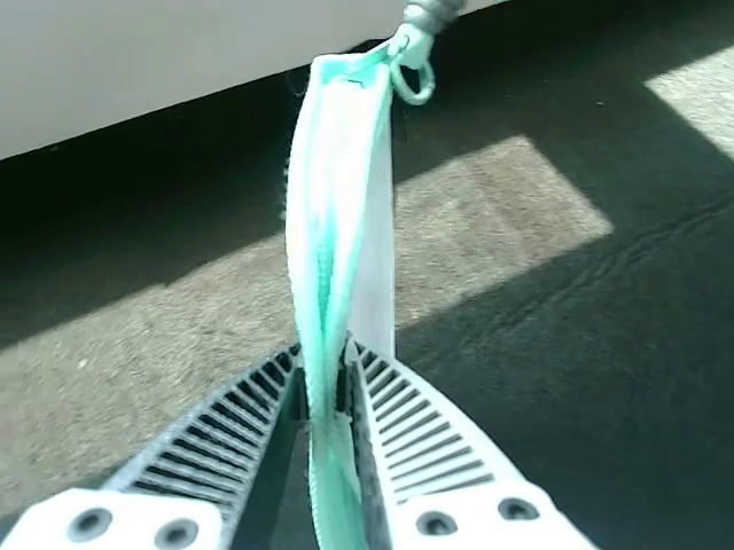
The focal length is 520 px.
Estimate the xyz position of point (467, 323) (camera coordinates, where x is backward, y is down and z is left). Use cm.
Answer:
(-34.3, 2.8, -6.6)

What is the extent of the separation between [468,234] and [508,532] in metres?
0.319

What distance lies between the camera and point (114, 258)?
387 mm

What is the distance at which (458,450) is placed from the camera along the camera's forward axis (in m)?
0.091

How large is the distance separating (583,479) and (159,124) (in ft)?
1.398

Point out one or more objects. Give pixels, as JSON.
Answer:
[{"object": "zip pull ring", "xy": [414, 80]}]

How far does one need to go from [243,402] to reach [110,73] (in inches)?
14.96

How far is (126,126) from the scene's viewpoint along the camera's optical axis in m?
0.457

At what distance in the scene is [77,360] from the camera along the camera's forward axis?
347 millimetres

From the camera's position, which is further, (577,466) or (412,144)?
(412,144)

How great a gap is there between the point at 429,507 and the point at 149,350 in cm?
31.3

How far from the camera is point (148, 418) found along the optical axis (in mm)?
323

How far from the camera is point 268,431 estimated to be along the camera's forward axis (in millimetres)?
99

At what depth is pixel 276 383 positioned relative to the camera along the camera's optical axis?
0.116 meters

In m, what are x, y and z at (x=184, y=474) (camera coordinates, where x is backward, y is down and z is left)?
(-0.084, 0.031, 0.030)

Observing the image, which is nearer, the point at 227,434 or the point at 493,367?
the point at 227,434

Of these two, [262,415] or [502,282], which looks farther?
[502,282]

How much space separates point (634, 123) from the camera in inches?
16.78
